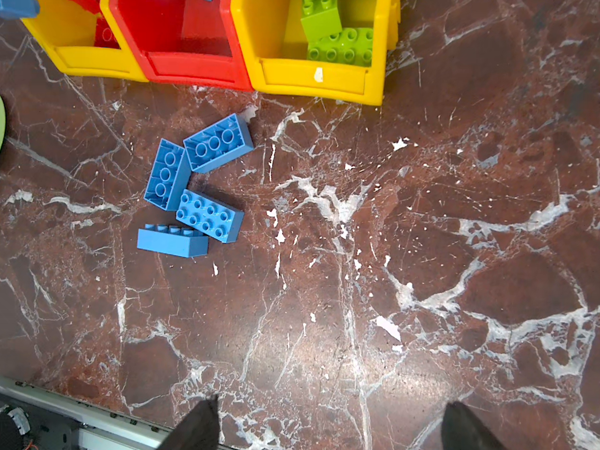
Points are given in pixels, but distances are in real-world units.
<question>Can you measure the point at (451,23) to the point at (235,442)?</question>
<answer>439mm</answer>
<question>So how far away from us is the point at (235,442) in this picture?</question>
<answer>354mm</answer>
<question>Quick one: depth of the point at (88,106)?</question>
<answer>417mm</answer>
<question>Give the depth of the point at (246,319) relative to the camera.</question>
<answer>347mm</answer>
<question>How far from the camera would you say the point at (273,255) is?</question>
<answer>335mm</answer>
